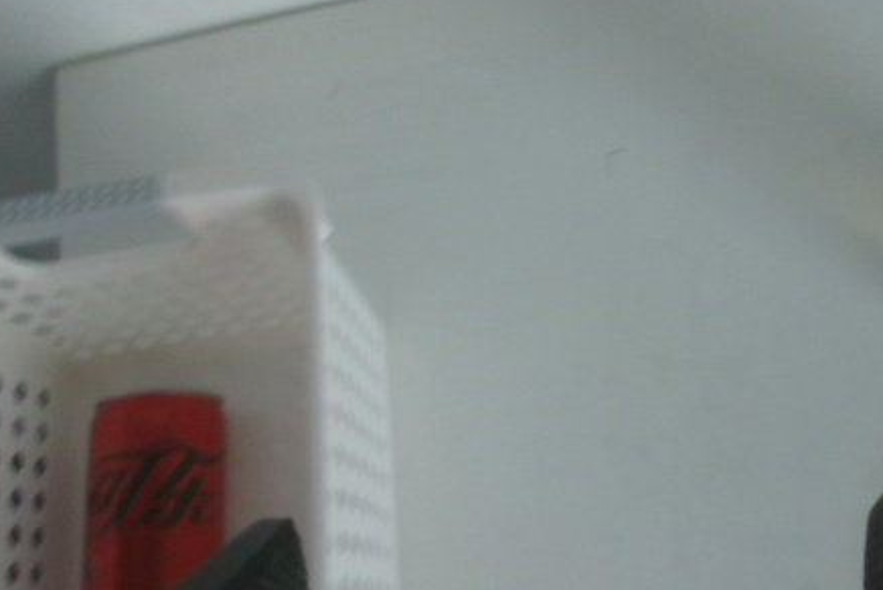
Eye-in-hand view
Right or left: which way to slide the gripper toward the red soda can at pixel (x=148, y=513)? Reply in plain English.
Confirmed: left.

